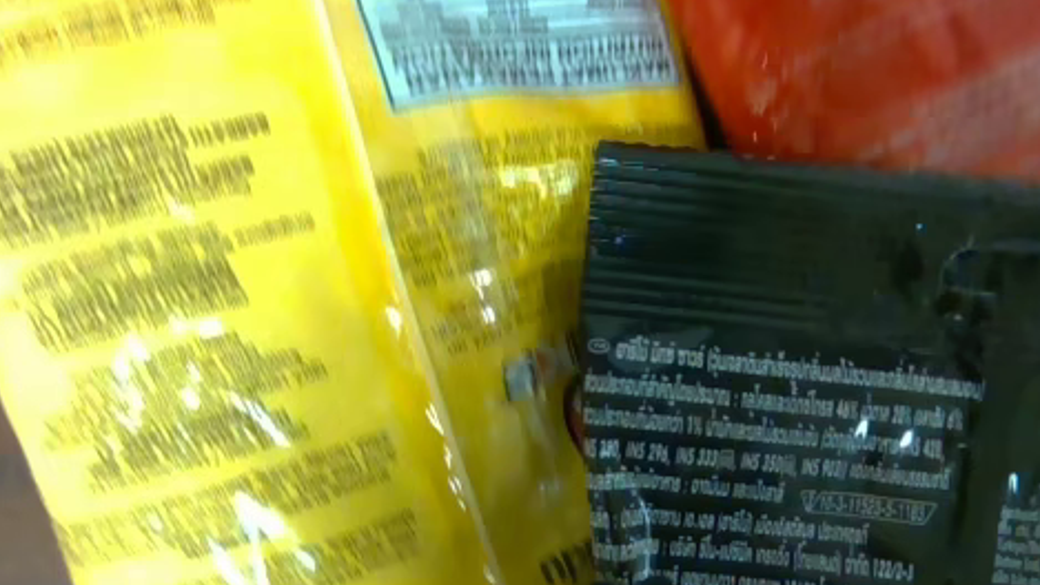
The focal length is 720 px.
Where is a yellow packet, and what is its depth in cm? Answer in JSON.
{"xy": [140, 151], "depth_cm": 8.0}
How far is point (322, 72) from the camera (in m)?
0.085
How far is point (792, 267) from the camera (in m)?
0.092
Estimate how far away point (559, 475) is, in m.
0.096
